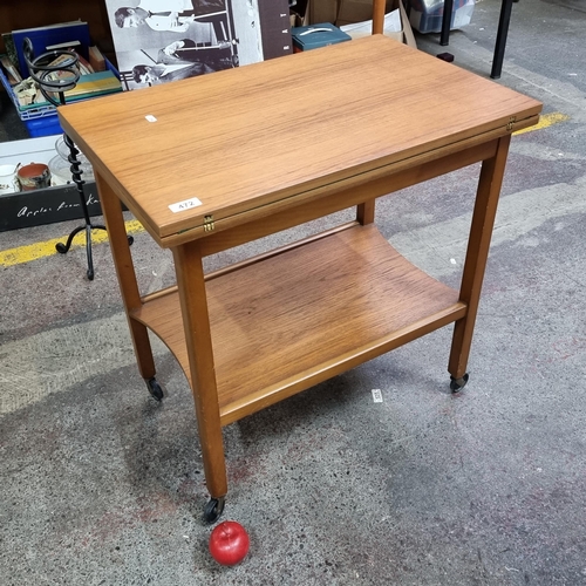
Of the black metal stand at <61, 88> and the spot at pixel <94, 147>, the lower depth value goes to the spot at pixel <94, 147>.
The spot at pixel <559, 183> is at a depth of 9.3 ft.
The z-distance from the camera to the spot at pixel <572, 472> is 6.5 ft.
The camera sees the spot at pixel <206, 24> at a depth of 9.4 ft.
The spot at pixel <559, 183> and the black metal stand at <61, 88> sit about 4.5 ft from each other.
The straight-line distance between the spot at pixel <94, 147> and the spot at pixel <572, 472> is 3.6 ft.
